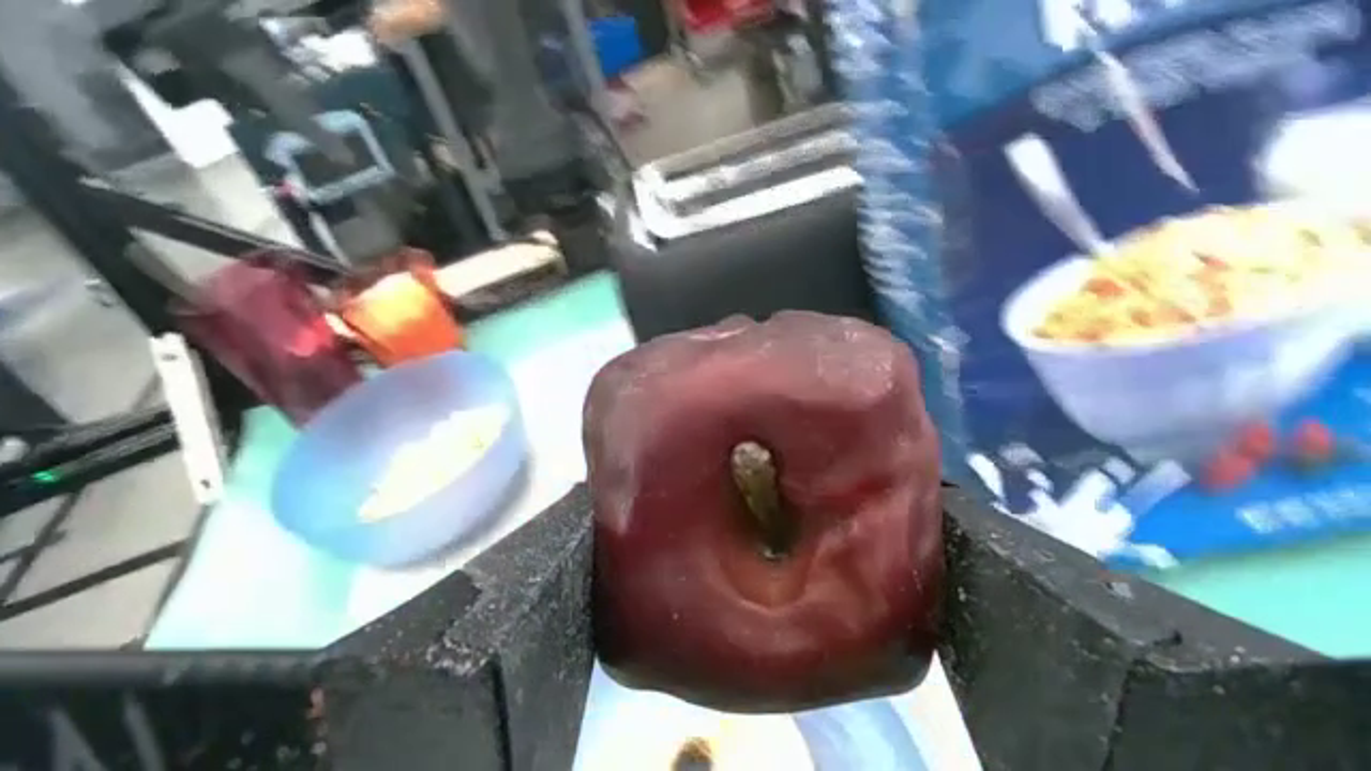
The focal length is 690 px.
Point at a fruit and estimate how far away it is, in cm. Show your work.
Location: (763, 440)
Opposite edges: (753, 322), (777, 708)
Span in the image = sqrt((777 - 753)^2 + (708 - 322)^2) = 387 px
True span: about 5.0 cm
Distance from the camera = focal length * true span / span in the image = 690 * 5.0 / 387 = 8.9 cm
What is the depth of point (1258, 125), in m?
0.230
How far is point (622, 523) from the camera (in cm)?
8.8
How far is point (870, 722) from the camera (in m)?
0.275
